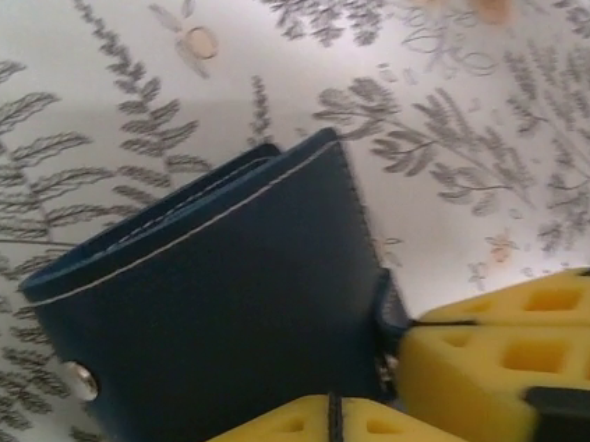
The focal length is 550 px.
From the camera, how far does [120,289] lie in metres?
0.083

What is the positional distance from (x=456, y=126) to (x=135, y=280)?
134 mm

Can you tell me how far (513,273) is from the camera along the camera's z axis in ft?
0.650

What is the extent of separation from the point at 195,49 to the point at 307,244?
0.057m

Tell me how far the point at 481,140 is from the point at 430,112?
2.9 centimetres

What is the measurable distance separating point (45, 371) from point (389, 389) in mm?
70

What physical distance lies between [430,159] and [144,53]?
9.5 cm

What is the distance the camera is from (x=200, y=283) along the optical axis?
89 mm

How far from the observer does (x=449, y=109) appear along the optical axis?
0.182 meters

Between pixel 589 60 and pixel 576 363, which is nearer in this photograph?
pixel 576 363

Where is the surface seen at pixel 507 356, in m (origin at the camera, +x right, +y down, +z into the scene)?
(0.036, 0.023, 0.090)

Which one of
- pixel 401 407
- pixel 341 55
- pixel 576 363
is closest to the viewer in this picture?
pixel 576 363

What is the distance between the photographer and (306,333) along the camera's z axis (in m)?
0.103

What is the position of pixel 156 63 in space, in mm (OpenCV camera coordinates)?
(-30, -35, 122)

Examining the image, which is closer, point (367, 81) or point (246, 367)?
point (246, 367)

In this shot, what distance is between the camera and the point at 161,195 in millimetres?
121

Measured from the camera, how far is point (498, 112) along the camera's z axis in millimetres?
199

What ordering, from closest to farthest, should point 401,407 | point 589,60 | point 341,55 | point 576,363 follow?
point 576,363, point 401,407, point 341,55, point 589,60

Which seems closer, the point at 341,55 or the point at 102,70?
the point at 102,70

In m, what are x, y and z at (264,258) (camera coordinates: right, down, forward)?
(-0.005, 0.007, 0.096)

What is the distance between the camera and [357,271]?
11.6 cm

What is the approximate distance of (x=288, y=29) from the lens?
0.144 metres

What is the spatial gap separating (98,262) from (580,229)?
21.5cm
